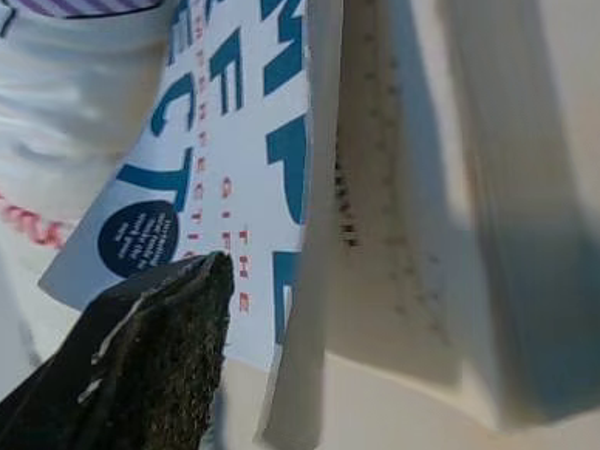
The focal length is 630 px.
I'm wondering how far the spot at pixel column 266, row 45 is from the spot at pixel column 384, row 260. (Unit: inches) A rough figure will do. Write numbers in words.
=> Two inches.
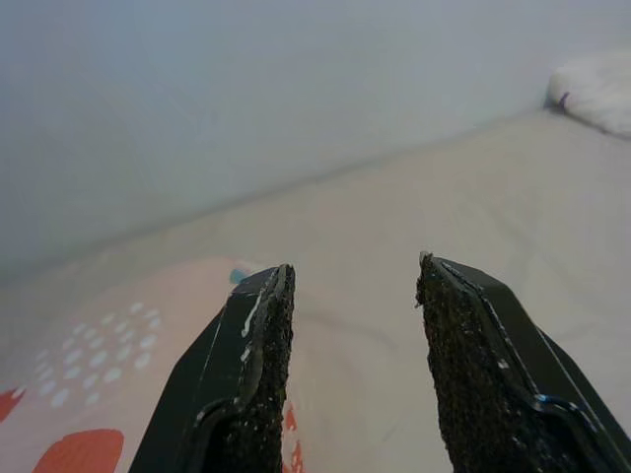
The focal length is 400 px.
I'm wondering how far the spot at pixel column 432, row 131 is from the spot at pixel column 544, row 123. (Unit: inches) A rough figure will do. Write numbers in words.
=> Nine inches.
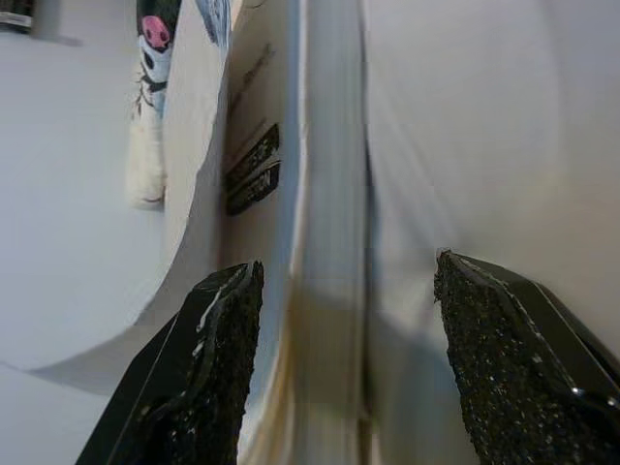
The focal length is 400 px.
I'm wondering how far the spot at pixel column 506, row 252 is from the spot at pixel column 274, row 172. (Unit: inches) A rough figure will do. Write numbers in words.
=> Three inches.
